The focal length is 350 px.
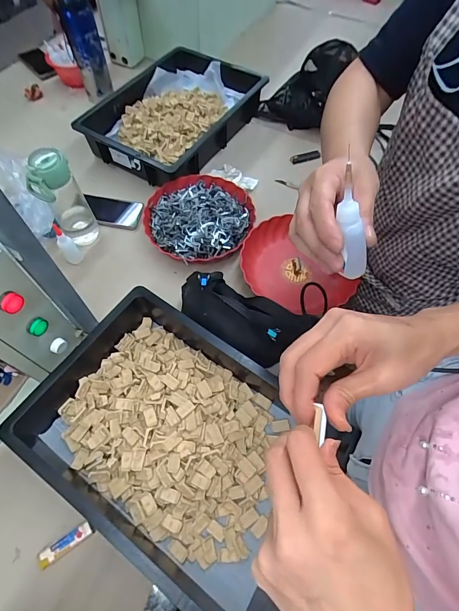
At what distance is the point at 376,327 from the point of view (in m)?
0.237

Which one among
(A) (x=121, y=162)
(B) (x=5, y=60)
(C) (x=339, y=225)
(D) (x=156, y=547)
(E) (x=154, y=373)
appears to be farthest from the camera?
(B) (x=5, y=60)

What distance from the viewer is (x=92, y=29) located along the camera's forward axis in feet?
3.135

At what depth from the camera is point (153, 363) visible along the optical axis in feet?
1.967

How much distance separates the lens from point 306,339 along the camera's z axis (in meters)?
0.254

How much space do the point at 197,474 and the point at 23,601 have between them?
0.986 ft

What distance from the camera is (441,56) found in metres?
0.394

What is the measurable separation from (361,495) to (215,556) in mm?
405

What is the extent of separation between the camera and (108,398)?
1.921 feet

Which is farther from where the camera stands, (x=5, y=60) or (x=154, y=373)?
(x=5, y=60)

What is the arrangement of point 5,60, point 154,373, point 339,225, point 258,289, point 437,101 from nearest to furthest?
point 339,225, point 437,101, point 154,373, point 258,289, point 5,60

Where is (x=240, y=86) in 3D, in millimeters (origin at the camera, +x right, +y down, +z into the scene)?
(35, -671, 1056)

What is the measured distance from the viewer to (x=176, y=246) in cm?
73.6

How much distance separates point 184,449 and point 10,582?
1.014ft

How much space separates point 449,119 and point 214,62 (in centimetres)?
87.4

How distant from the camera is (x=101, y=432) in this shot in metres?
0.554

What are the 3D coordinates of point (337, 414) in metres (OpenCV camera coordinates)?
(0.073, 0.074, 0.234)

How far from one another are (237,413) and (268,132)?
2.654ft

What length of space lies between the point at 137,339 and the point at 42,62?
114.5 centimetres

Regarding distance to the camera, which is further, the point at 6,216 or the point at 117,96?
the point at 117,96

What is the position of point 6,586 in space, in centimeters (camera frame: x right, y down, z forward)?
(-32.3, 40.8, 50.1)

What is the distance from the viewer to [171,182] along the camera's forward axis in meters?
0.828

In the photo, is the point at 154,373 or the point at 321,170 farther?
the point at 154,373
